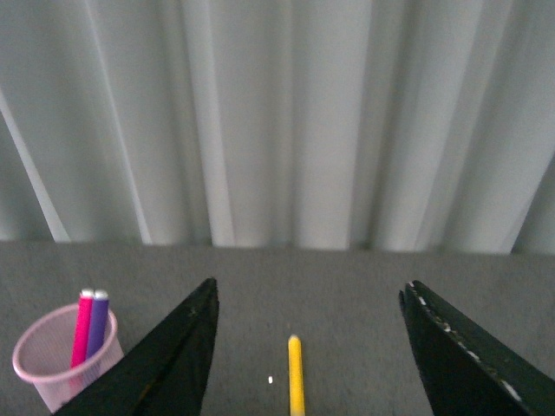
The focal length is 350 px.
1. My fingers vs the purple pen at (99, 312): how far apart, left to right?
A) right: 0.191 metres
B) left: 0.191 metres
B) left: 0.191 metres
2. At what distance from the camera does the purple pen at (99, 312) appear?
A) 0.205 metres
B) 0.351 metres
B) 0.351 metres
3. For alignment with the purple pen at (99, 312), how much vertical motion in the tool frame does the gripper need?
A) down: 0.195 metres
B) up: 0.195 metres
A) down: 0.195 metres
